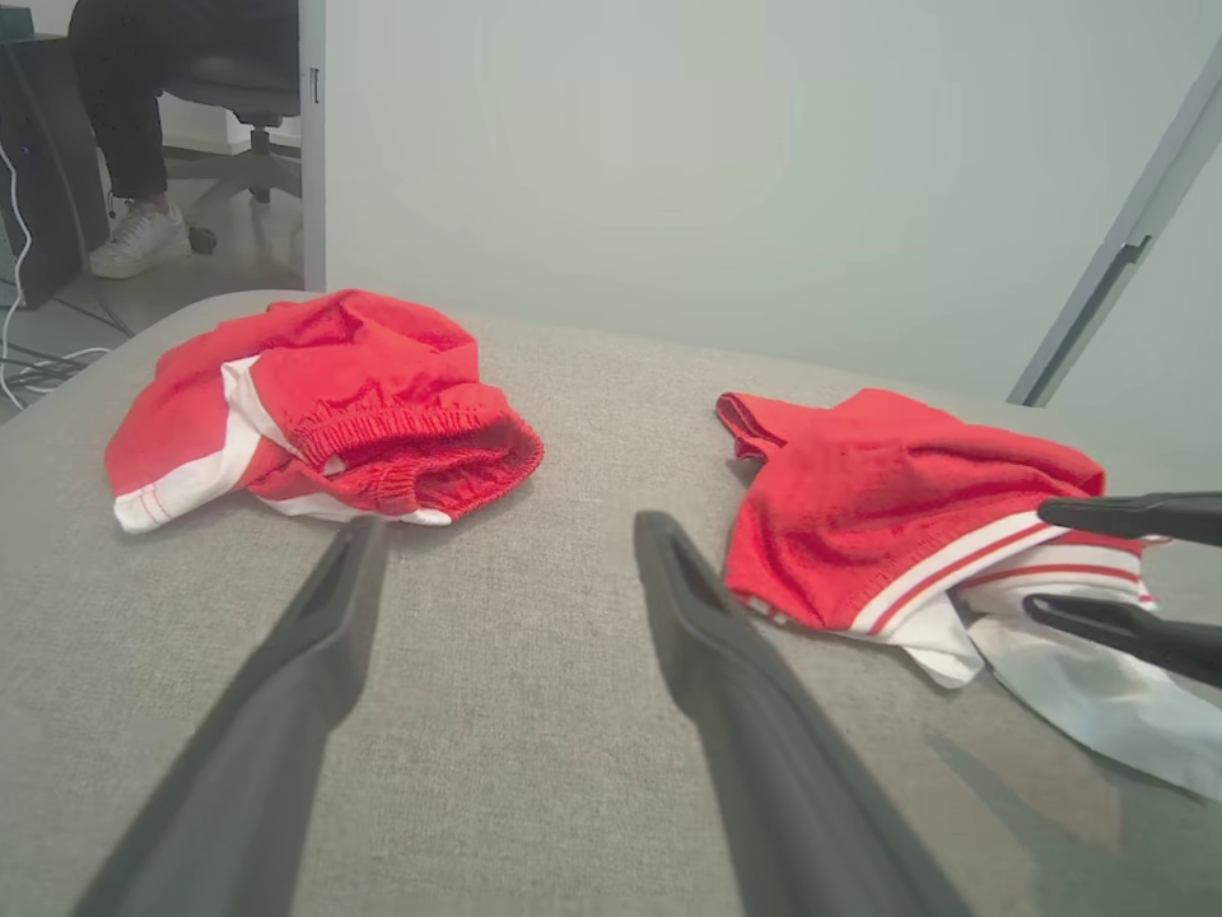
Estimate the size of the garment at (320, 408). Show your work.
Real size ≈ 17.7 cm
Edge pixels: (127, 414), (507, 404)
Size in pixels = √((507 - 127)² + (414 - 404)²) = 380 px
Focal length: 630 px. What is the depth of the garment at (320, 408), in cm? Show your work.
Depth = focal length · real size / size in pixels = 630 · 17.7 / 380 = 29.3 cm
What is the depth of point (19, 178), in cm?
108.5
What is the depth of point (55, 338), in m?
1.141
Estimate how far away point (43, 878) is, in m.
0.167
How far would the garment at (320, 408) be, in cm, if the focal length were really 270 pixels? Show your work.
Depth = focal length · real size / size in pixels = 270 · 17.7 / 380 = 12.6 cm
